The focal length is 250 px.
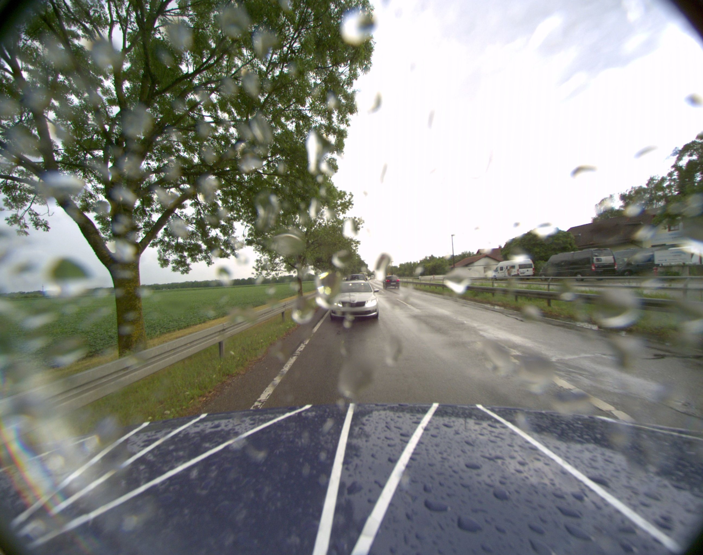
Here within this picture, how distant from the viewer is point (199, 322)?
17.8 metres

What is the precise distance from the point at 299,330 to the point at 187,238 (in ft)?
22.8

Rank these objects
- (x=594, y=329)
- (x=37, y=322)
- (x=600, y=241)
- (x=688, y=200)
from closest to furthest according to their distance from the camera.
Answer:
(x=594, y=329)
(x=688, y=200)
(x=37, y=322)
(x=600, y=241)

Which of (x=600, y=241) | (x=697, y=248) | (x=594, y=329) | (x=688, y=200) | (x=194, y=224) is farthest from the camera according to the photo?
(x=600, y=241)

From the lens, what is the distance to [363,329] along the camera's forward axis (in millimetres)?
8003

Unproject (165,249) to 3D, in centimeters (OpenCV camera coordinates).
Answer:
(-815, -135, 1072)

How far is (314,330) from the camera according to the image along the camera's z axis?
315 inches

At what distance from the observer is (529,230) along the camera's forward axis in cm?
3508

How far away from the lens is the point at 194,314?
21.2 m

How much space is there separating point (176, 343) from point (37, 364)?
4591 millimetres

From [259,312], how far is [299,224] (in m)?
9.96

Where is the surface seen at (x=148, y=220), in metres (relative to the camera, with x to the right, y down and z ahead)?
(-8.31, -2.43, 10.03)

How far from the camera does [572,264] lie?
75.8 feet

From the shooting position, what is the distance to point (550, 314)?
8.91 m

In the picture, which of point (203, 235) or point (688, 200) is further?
point (688, 200)

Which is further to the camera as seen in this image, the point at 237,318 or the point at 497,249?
the point at 497,249

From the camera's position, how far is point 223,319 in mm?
18655

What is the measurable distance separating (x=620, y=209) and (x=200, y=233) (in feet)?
244

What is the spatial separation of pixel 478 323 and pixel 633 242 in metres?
36.9

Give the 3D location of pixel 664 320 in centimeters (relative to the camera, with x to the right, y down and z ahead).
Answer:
(888, 116, 703)

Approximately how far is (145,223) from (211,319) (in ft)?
35.4

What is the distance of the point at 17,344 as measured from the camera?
12947mm

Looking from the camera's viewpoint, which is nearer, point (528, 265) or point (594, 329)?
point (594, 329)
